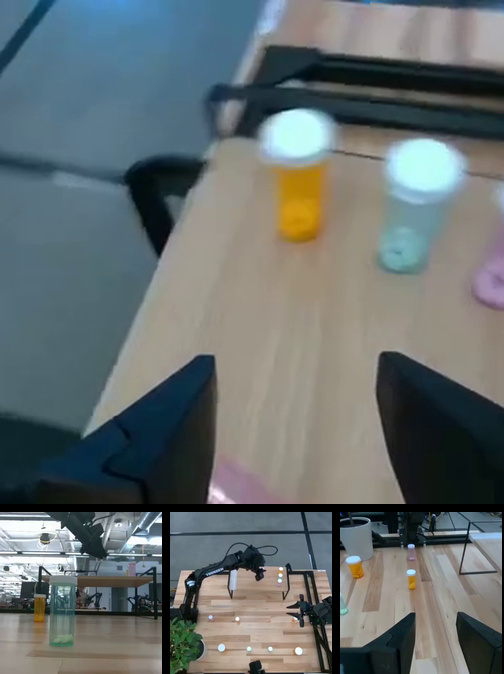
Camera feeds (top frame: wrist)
Camera view: the orange bottle @ (301,178) left or right of the gripper? -> Right.
How much farther forward along the gripper's pointing direction is the orange bottle @ (301,178) than the fingertips? Round it. Spell it out. -> Twelve centimetres.
